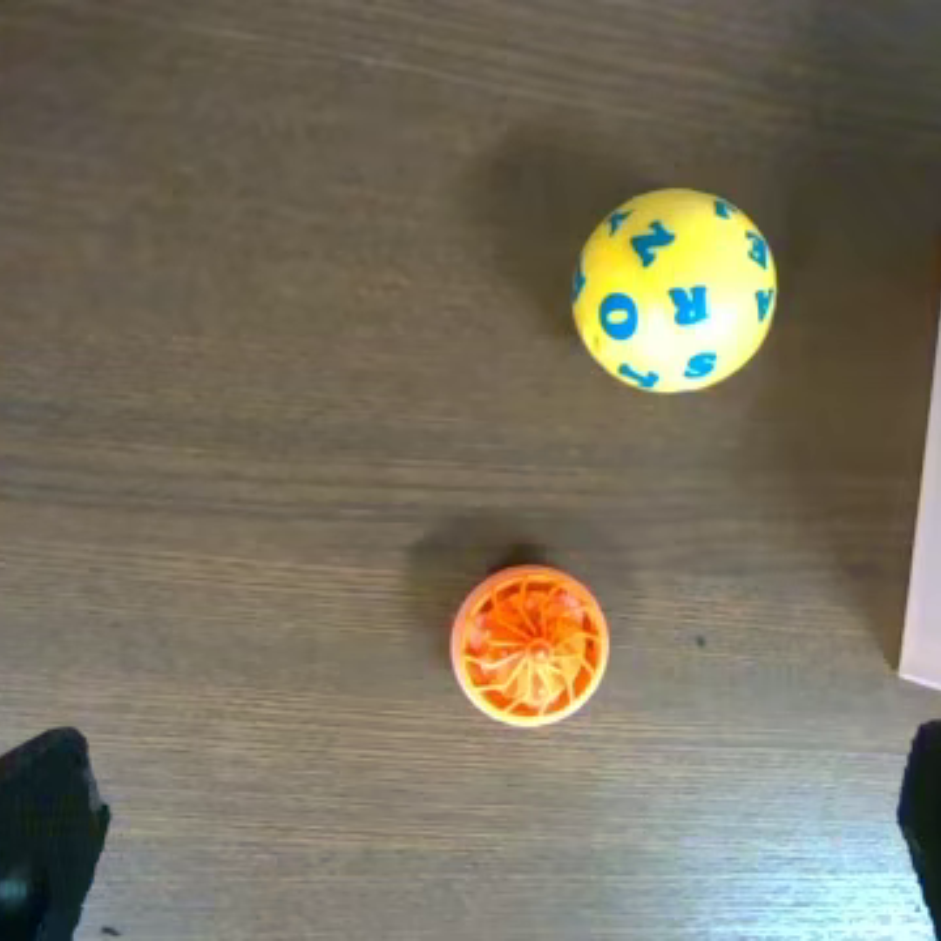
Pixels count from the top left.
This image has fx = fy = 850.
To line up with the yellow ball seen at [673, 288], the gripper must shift right.
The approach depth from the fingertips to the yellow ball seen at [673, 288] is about 18 centimeters.
